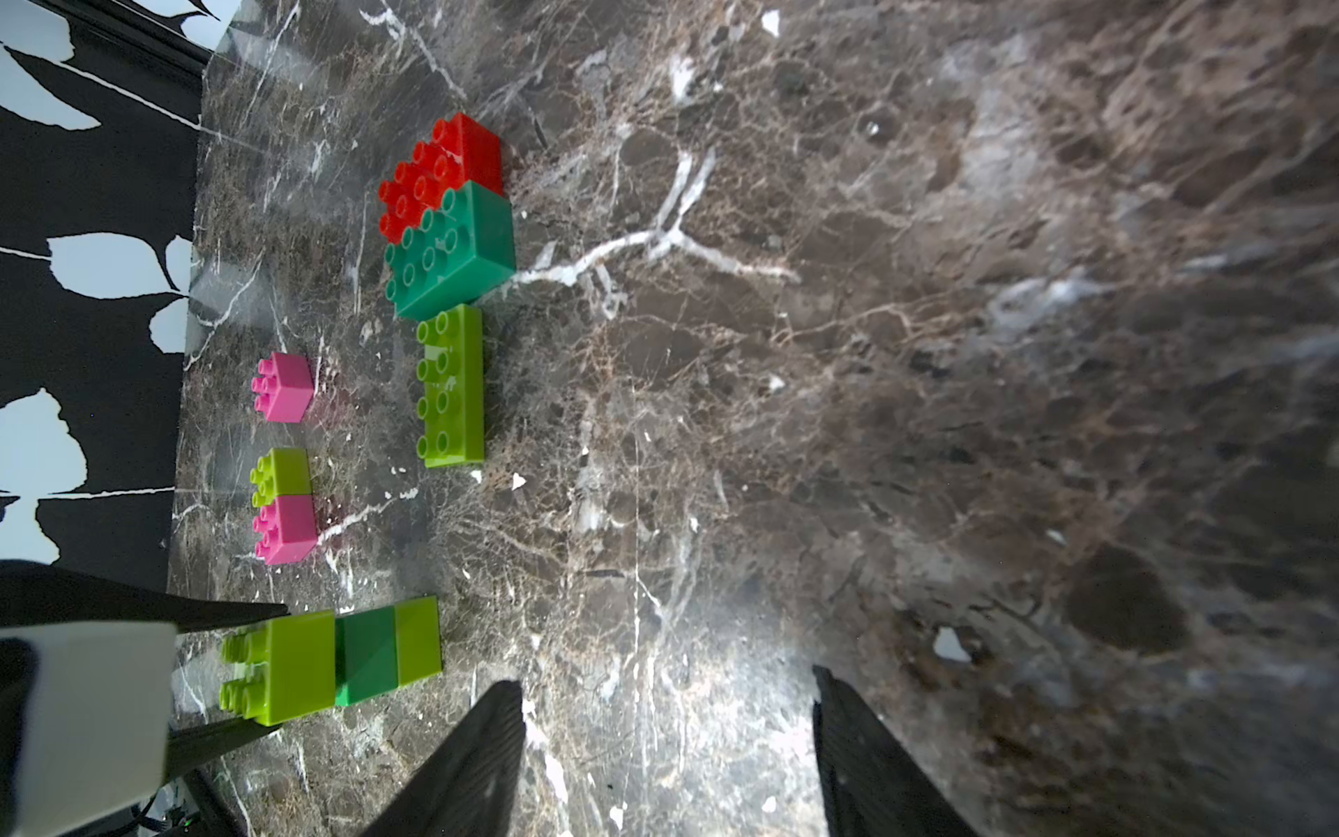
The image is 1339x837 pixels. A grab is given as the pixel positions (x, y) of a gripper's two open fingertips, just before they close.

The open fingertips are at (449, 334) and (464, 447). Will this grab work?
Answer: No

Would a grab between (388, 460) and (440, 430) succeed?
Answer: No

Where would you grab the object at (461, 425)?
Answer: [[416, 428], [507, 386]]

